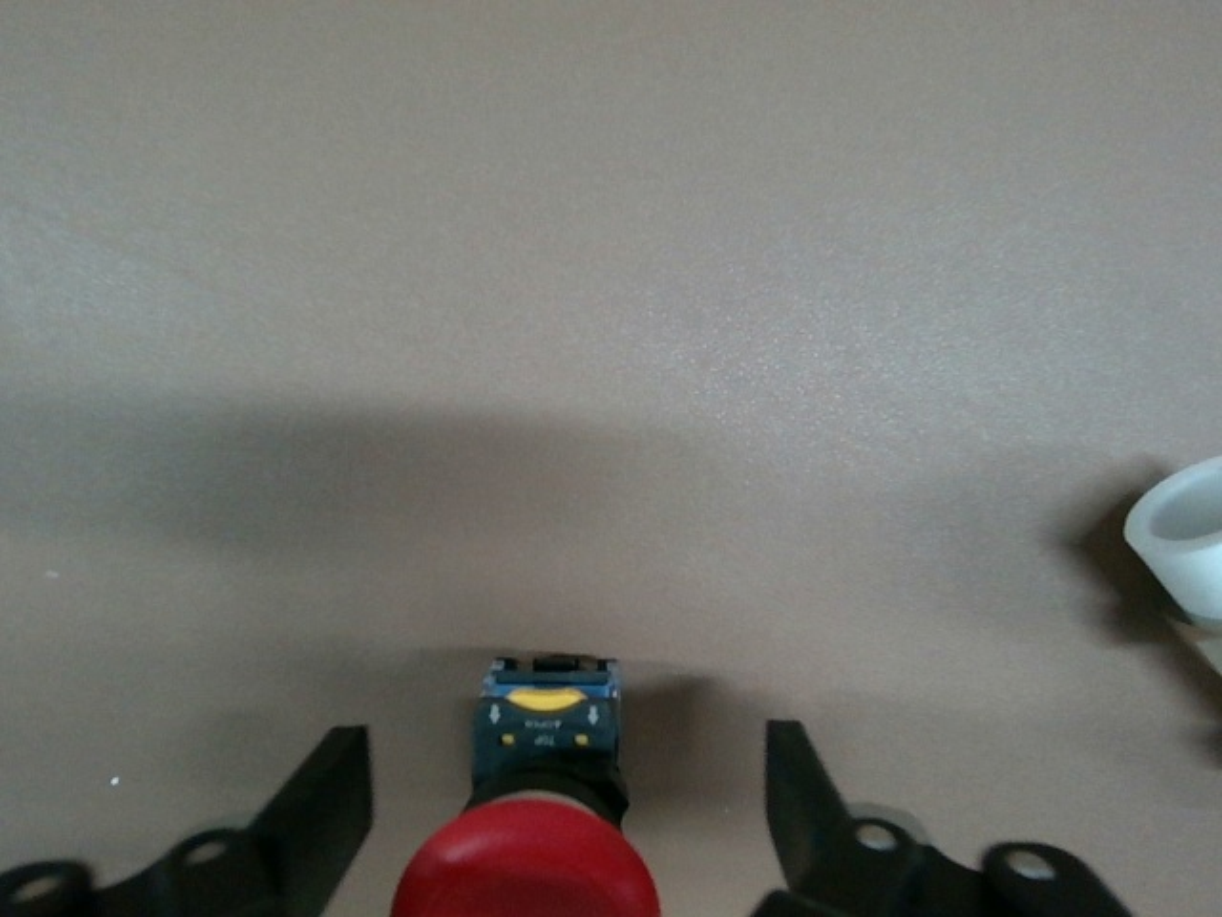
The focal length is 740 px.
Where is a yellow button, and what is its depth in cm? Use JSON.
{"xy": [531, 698], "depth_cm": 13.8}
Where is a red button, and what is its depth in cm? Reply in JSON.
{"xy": [516, 858], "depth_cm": 10.0}
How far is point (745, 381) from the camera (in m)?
0.17
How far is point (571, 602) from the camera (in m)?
0.17
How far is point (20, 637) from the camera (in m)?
0.17
